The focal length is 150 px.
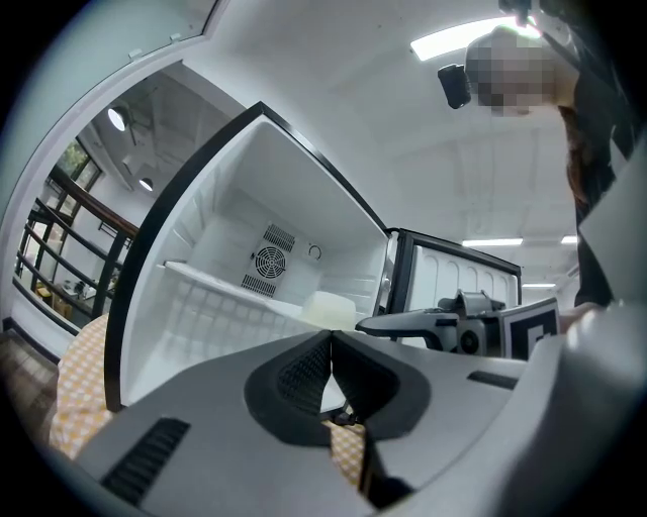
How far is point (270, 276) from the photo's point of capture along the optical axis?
0.38 m

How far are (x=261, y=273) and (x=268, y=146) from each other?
0.912 feet

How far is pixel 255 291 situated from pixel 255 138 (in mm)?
320

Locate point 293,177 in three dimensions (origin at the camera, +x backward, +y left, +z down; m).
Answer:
(-0.272, 0.062, -0.156)

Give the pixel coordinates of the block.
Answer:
[330,307]

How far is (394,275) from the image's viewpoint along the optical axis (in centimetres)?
32.3

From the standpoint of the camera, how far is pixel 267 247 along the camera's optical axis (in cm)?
37.9

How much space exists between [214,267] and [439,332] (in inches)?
15.89

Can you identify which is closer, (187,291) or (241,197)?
(187,291)

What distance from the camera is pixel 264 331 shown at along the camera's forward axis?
0.36 m

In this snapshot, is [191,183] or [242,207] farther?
[242,207]

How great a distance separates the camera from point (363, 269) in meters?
0.38

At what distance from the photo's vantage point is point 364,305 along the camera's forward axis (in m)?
0.34

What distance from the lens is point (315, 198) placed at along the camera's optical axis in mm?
313

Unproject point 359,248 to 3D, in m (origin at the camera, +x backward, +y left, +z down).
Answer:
(-0.422, -0.095, -0.025)

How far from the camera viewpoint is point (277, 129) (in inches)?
7.34

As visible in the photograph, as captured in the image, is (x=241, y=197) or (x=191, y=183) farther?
(x=241, y=197)

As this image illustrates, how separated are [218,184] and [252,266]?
0.21 meters
